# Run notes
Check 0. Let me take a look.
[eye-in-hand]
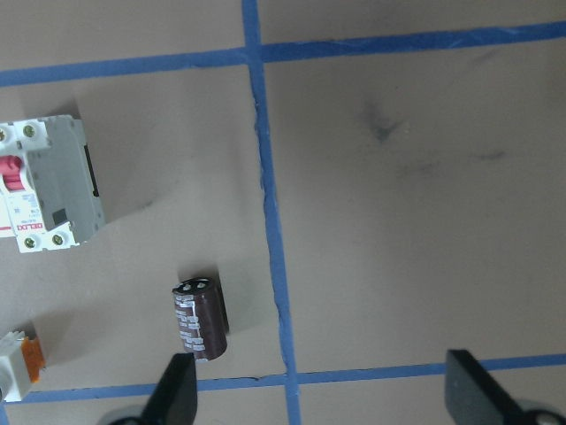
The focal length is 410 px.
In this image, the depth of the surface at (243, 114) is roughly 10.5 in.
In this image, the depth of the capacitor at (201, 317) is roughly 10.8 in.
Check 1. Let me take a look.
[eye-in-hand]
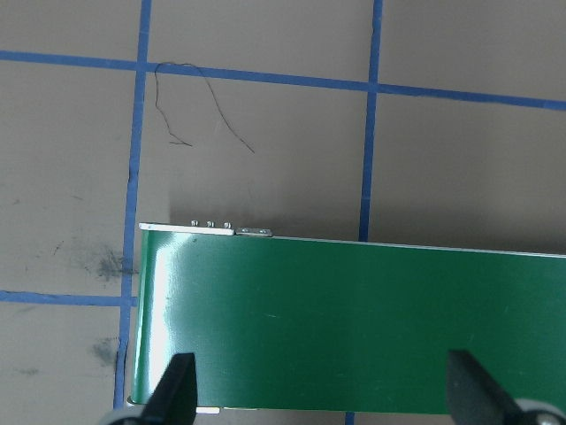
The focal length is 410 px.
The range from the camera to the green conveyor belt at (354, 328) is 14.4 in.
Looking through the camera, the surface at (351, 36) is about 17.1 in away.
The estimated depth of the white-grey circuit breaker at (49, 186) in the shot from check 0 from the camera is 9.0 in.
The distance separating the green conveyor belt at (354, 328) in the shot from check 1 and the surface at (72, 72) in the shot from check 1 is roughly 14.7 in.
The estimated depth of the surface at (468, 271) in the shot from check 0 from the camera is 11.5 in.
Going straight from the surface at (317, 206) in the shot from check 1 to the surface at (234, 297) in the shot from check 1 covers 5.3 in.
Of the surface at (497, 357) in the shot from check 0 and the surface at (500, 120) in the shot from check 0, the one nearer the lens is the surface at (500, 120) in the shot from check 0.
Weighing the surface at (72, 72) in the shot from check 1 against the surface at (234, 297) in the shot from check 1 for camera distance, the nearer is the surface at (234, 297) in the shot from check 1.
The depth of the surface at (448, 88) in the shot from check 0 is 10.2 in.
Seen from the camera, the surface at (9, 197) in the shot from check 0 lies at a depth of 8.5 in.
